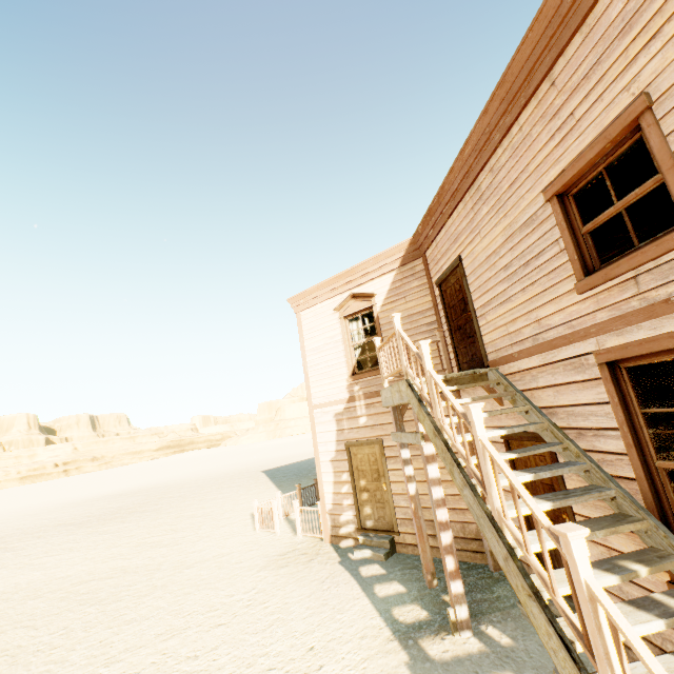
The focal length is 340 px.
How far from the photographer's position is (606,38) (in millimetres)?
3186

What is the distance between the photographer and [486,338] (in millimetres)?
5844

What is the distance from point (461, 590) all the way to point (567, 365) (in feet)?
11.4

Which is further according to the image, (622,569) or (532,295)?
(532,295)

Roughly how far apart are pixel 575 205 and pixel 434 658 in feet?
19.2

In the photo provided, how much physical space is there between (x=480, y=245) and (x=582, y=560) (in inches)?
181

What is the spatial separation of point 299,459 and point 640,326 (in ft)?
108

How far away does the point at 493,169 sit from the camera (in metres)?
5.07

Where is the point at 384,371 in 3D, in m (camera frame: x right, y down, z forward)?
(1.00, 0.71, 7.01)

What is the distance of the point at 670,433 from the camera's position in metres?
8.53

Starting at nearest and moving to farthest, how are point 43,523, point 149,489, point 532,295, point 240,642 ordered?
point 532,295, point 240,642, point 43,523, point 149,489

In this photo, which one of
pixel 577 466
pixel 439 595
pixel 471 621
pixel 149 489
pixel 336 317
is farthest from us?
pixel 149 489

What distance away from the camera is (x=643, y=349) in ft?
10.4

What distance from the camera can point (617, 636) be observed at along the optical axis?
81.6 inches

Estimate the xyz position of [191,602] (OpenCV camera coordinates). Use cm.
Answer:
(-300, 547, 693)

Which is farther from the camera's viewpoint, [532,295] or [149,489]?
[149,489]

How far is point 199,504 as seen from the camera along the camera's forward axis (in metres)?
17.6

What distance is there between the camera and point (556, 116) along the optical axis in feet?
12.6

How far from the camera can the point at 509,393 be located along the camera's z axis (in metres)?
4.95

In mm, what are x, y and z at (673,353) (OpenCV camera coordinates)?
(2988, 145, 2992)

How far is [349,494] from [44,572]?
395 inches

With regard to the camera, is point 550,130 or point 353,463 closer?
point 550,130

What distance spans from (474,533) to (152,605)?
6.89 metres
